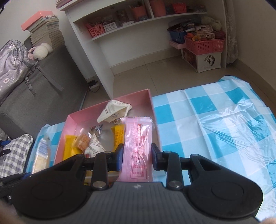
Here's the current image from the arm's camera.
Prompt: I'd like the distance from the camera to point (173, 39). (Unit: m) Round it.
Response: 0.96 meters

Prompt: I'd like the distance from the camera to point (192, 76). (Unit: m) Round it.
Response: 0.87 meters

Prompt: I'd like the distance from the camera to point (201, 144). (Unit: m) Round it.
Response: 0.22 meters

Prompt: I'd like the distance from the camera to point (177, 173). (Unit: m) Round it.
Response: 0.07 meters

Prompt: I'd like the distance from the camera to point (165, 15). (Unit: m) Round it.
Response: 0.72 meters

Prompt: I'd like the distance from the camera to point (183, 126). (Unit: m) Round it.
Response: 0.26 meters

